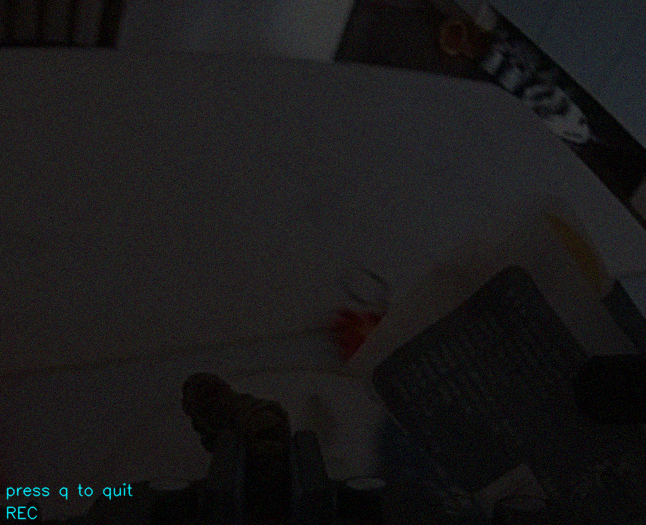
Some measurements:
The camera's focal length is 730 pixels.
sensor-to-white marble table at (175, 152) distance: 49.5 centimetres
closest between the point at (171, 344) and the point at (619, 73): the point at (171, 344)
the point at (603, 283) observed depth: 19.7 centimetres
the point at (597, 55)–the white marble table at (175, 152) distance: 219.3 centimetres
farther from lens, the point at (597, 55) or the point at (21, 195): the point at (597, 55)
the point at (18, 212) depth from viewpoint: 40.8 centimetres
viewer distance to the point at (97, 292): 38.7 centimetres
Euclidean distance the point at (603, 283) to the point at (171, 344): 24.6 centimetres
